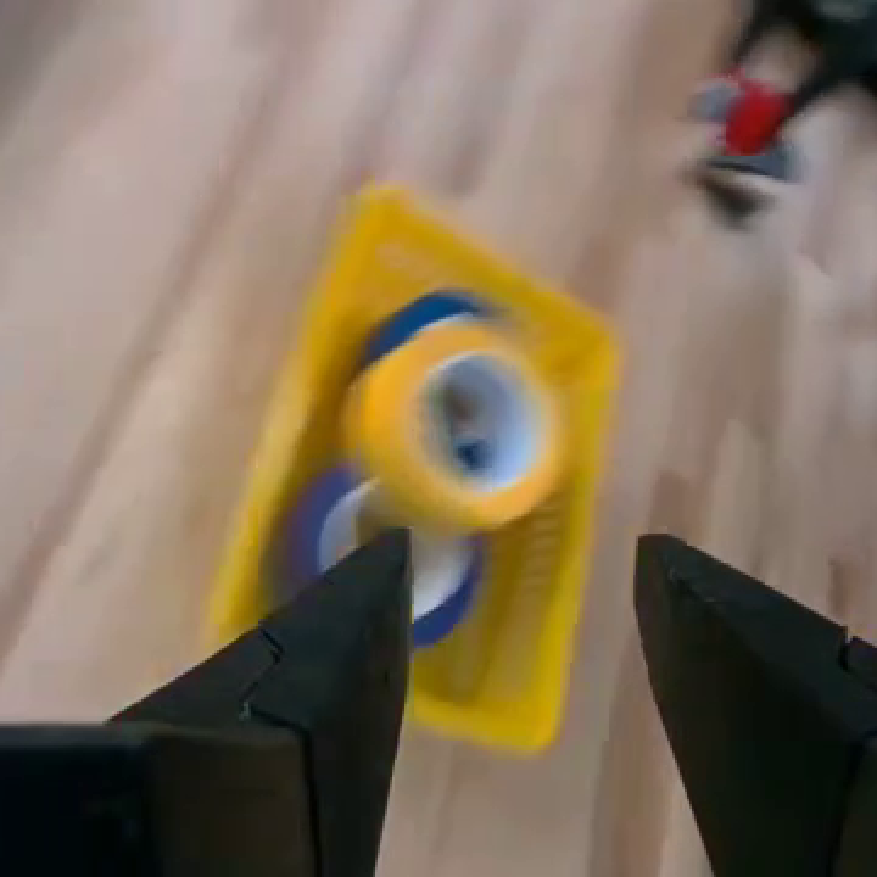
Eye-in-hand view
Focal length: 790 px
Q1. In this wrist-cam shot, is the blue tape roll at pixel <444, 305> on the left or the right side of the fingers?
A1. Left

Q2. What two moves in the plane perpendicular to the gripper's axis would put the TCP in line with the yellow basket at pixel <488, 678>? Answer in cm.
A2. Left: 0.1 cm, down: 10.6 cm

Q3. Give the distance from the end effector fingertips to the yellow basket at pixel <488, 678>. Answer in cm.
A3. ~16.2 cm

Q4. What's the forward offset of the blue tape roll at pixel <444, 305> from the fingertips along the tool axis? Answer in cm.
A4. ~16.9 cm

